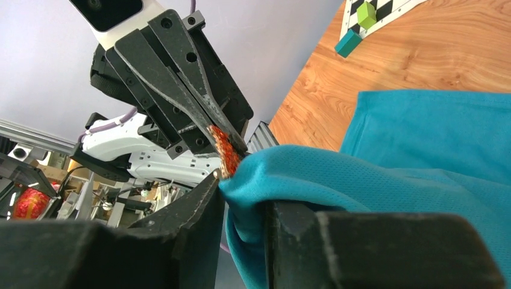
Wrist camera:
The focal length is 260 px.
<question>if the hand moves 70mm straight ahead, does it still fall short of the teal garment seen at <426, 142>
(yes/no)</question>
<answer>yes</answer>
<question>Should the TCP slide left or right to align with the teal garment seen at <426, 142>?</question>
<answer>right</answer>
